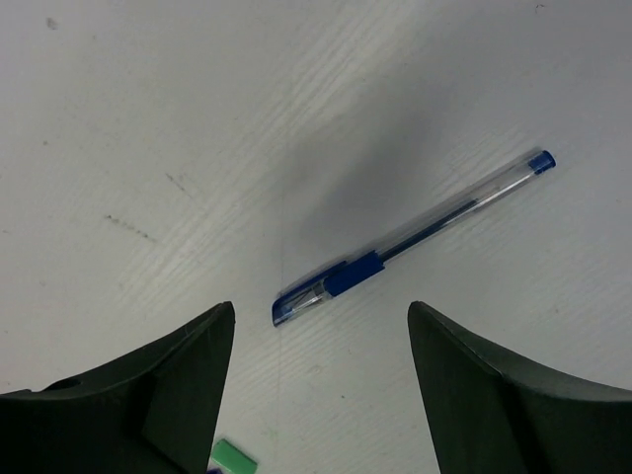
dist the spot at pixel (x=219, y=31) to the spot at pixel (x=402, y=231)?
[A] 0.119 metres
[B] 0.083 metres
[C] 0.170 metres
[A] 0.119 metres

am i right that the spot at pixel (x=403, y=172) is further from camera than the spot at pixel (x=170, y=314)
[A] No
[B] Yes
[A] No

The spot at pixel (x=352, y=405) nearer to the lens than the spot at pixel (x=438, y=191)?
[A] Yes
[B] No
[B] No

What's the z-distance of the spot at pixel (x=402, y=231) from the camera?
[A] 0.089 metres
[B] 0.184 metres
[B] 0.184 metres

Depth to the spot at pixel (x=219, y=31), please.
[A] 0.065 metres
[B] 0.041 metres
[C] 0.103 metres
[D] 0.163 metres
[D] 0.163 metres

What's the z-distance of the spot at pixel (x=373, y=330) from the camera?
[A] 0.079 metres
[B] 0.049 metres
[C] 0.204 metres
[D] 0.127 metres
[C] 0.204 metres

